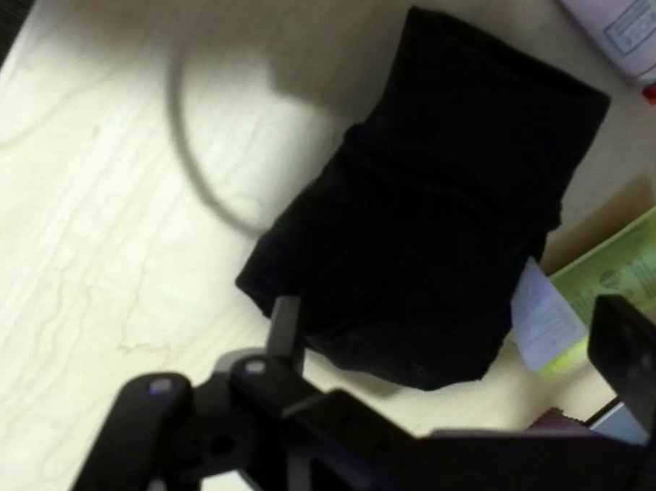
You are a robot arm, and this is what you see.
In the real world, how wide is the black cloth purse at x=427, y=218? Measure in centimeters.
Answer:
7.7 cm
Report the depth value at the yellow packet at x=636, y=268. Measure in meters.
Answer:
0.236 m
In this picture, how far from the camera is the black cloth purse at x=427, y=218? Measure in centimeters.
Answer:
17.7 cm
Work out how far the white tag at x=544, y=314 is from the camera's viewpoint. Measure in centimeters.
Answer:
18.3 cm
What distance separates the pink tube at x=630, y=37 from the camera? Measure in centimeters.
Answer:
17.6 cm
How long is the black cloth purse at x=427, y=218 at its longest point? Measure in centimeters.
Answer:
12.9 cm
